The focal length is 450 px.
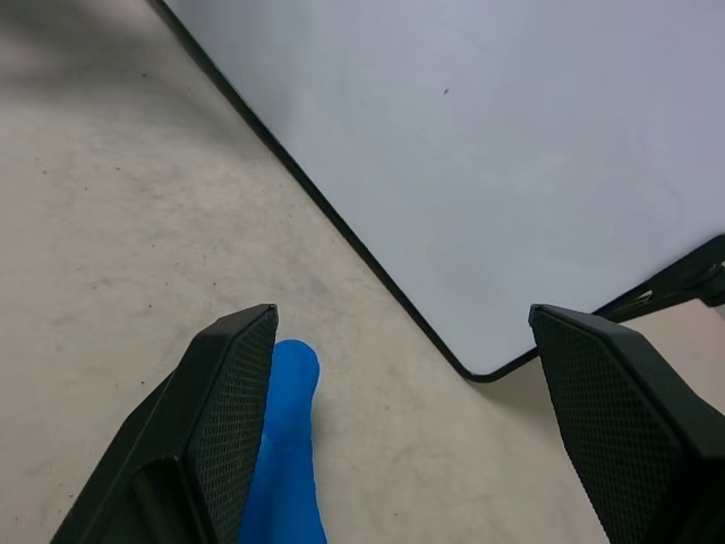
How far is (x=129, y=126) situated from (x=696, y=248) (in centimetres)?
23.5

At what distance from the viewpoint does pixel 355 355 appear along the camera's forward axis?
19.5 cm

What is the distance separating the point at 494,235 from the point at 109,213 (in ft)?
0.505

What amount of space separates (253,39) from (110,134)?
0.085 m

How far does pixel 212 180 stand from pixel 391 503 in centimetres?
15.7

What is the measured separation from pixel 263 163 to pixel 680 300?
0.196m

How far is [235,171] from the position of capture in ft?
0.717

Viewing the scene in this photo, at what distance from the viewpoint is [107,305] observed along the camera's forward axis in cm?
14.8

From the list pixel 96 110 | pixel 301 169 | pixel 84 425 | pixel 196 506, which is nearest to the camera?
pixel 196 506

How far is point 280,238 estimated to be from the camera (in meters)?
0.210

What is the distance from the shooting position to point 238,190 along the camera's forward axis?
0.697ft

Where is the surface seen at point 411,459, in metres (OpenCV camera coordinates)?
(0.022, 0.076, 0.181)

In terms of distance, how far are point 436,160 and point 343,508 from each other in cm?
14.1

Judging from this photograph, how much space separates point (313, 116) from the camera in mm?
216

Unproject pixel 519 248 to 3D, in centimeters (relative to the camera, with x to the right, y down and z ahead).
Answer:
(6.8, -1.0, 18.7)

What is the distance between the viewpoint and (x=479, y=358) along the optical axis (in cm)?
21.2

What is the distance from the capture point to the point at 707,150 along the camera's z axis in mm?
152

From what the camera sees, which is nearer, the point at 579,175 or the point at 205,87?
the point at 579,175

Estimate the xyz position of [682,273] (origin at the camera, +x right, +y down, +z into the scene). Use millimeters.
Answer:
(122, 1, 165)

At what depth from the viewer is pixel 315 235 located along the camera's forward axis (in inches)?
8.84

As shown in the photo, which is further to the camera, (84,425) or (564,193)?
(564,193)

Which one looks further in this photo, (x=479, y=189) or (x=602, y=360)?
(x=479, y=189)

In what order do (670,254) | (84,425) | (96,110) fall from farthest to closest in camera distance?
(96,110), (670,254), (84,425)
